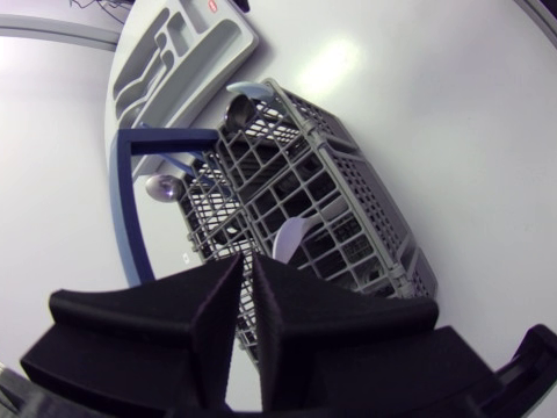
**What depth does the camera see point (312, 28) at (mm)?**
264 mm

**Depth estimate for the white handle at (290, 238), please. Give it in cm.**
15.6 cm

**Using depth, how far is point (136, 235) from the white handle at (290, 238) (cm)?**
8.7 cm

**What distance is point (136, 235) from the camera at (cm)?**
11.0 cm

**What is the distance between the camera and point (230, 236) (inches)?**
8.0 in

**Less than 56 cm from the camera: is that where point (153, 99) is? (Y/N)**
Y

